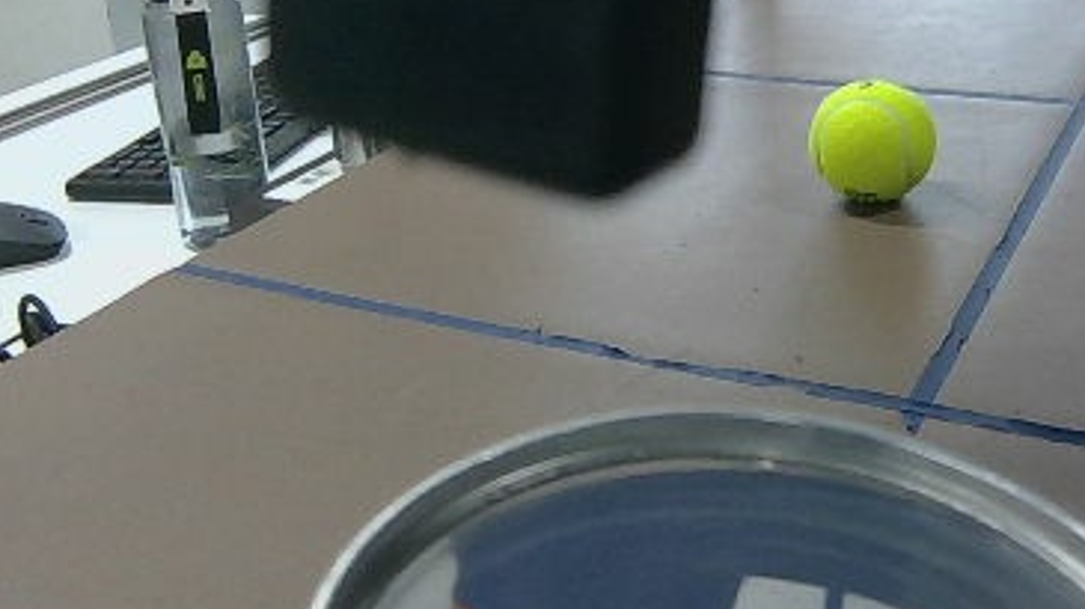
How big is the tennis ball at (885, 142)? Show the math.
Physical size ≈ 6.6 cm
Edge pixels: (810, 142), (934, 142)
Size in the image = 934 − 810 = 124 px
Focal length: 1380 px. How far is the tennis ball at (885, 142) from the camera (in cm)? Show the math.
Depth = focal length × physical size / size in the image = 1380 × 6.6 / 124 = 73.5 cm
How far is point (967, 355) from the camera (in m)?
0.588
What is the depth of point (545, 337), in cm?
63.2
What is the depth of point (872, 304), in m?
0.640
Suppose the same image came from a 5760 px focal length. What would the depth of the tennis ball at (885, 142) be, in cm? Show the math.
Depth = focal length × physical size / size in the image = 5760 × 6.6 / 124 = 306.6 cm
